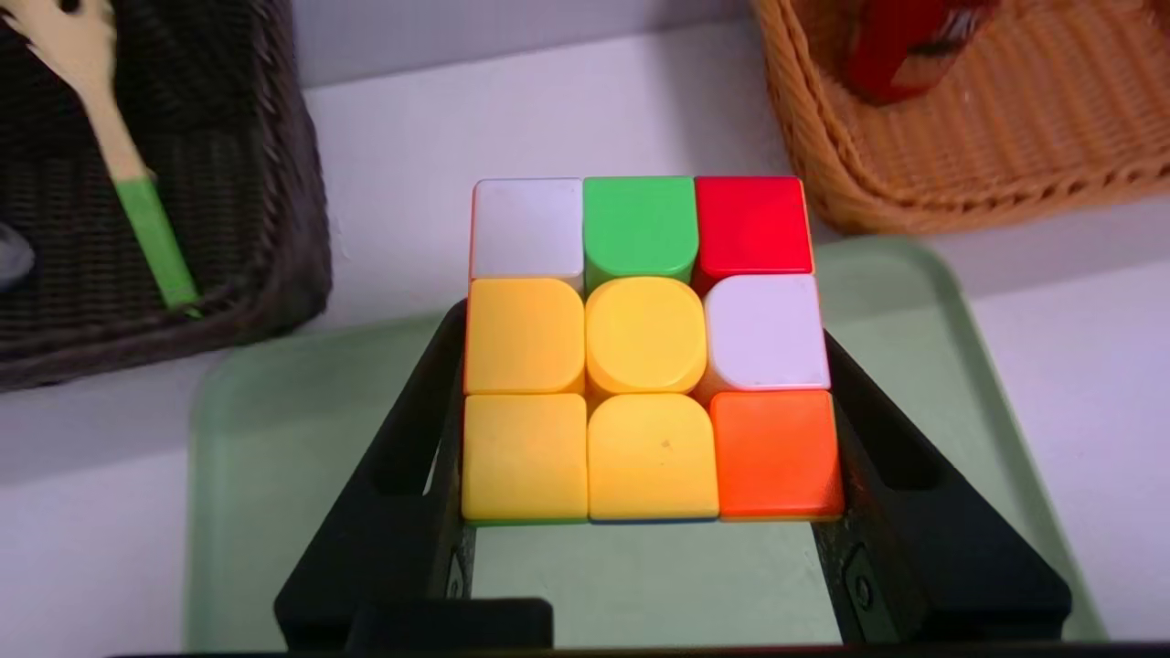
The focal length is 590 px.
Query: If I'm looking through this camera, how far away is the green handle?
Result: 0.261 m
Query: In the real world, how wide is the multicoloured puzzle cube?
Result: 0.060 m
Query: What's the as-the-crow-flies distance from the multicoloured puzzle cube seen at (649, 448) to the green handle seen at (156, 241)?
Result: 0.268 m
